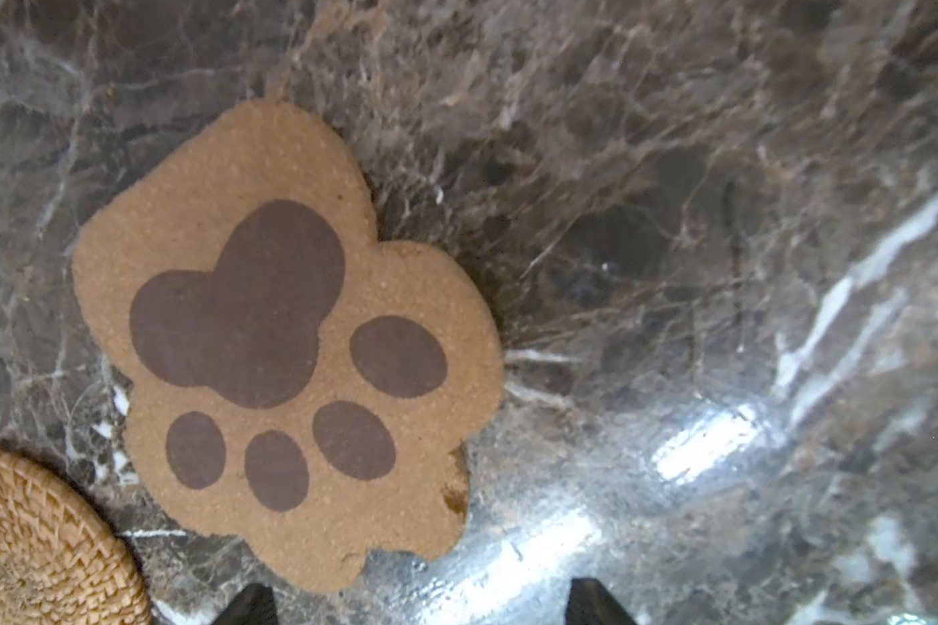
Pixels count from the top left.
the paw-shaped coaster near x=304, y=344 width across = 122 millimetres
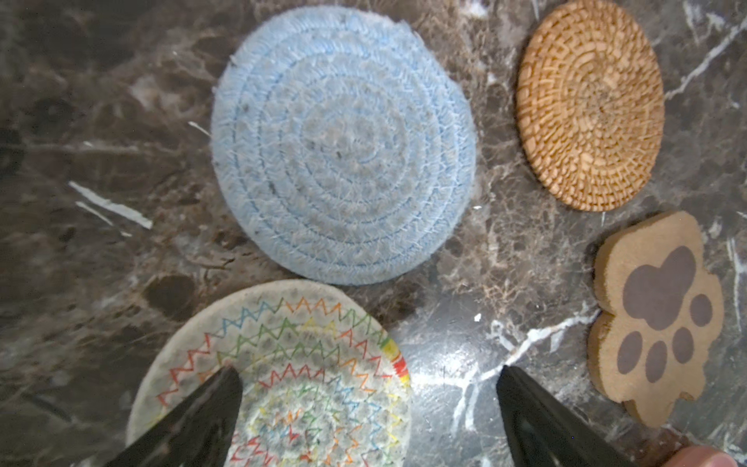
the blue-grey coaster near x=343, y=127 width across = 104 millimetres
